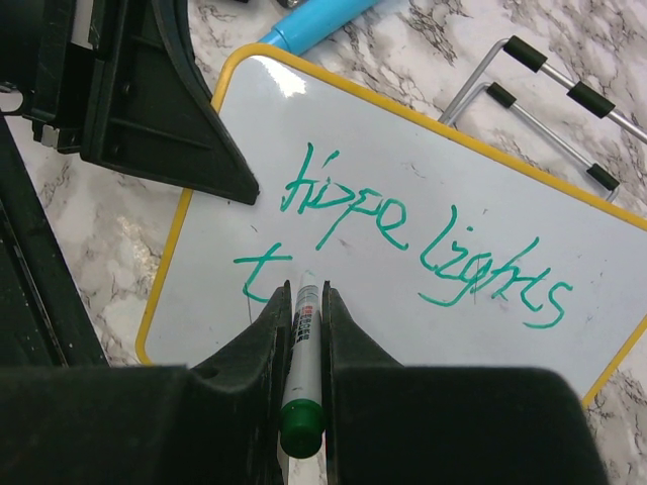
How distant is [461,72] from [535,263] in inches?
8.53

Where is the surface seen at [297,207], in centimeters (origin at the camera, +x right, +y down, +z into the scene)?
(-1.6, -2.0, 22.0)

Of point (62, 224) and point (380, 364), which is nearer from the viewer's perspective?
point (380, 364)

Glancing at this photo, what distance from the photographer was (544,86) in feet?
1.21

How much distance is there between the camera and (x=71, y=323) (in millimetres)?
307

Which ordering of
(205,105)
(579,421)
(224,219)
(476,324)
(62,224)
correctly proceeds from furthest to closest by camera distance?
(62,224) > (476,324) > (224,219) > (205,105) > (579,421)

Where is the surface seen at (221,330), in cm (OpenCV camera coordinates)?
(-6.4, 5.3, 24.5)

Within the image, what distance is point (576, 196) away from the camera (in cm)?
22.2

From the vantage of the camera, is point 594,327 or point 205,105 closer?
point 205,105

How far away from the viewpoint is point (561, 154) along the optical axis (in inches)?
13.95

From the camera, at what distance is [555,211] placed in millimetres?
224

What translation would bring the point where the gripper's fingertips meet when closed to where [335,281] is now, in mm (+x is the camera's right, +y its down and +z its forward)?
(11, 2, 85)

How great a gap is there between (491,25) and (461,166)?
0.25 meters

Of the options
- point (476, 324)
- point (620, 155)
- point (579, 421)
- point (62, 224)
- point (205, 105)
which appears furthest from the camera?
point (620, 155)

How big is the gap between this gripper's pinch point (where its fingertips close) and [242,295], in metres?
0.10

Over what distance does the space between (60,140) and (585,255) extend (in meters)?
0.28

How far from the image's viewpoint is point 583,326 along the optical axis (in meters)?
0.25

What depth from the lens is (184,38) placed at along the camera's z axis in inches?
7.84

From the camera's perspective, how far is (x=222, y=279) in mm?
234

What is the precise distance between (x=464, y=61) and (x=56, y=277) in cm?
40.2

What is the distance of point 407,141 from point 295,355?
0.473ft

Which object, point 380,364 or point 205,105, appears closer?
point 380,364

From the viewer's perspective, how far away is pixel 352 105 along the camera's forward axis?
0.674ft

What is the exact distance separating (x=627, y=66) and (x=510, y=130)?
0.14 metres

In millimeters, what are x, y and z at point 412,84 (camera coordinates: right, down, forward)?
(79, -146, 360)

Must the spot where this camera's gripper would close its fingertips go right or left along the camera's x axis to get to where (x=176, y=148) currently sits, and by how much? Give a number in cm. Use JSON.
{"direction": "left", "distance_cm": 7.0}

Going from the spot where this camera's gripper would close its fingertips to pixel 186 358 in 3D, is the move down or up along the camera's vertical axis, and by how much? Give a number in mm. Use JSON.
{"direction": "down", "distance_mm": 52}
